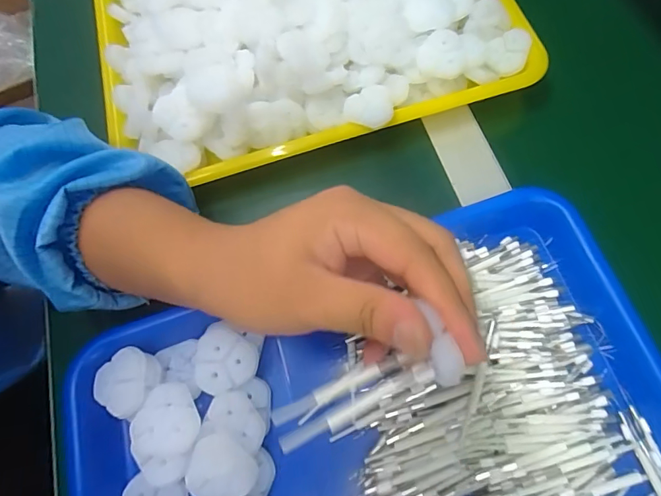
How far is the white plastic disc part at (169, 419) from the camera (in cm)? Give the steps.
Endpoints: (165, 382), (165, 458)
Actual size ≈ 4.3 cm
Apparent size = 458 − 382 = 76 px
Focal length ≈ 450 px
Depth = focal length × actual size ÷ apparent size = 450 × 4.3 ÷ 76 = 25.5 cm
